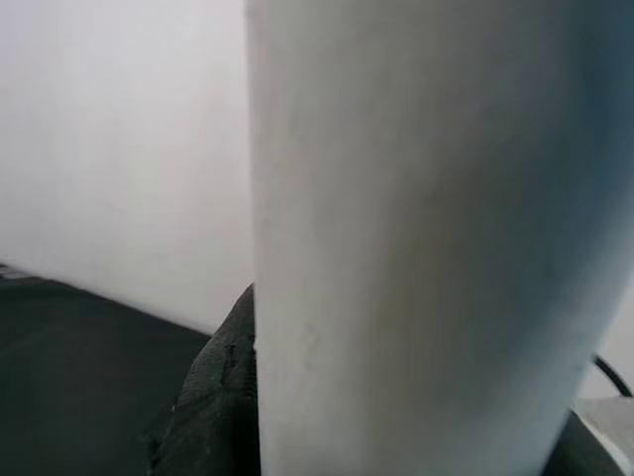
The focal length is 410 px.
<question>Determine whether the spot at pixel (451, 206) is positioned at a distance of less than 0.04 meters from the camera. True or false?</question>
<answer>false</answer>
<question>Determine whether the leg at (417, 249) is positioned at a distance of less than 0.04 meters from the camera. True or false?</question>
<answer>false</answer>
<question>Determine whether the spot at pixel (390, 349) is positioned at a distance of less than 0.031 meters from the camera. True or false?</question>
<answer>false</answer>
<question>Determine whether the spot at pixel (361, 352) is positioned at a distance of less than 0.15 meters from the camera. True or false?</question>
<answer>true</answer>
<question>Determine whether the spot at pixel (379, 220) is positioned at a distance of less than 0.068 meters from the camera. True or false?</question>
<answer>false</answer>
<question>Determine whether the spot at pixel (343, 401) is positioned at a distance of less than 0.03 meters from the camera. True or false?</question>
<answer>false</answer>
